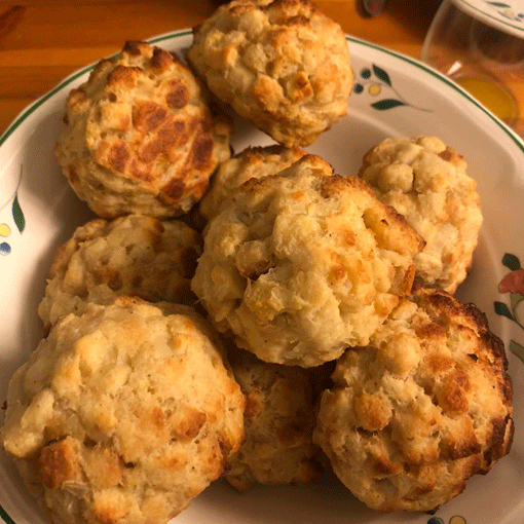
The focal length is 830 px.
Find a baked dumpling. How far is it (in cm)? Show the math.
Location: (304, 264)
Edge pixels: (199, 297), (411, 229)
Apparent span = √((411 − 199)² + (297 − 229)²) = 223 px
Actual span ≈ 7.0 cm
Distance from the camera = focal length × actual span ÷ apparent span = 830 × 7.0 ÷ 223 = 26.1 cm
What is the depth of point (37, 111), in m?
0.325
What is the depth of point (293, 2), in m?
0.305
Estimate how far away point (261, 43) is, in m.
0.295
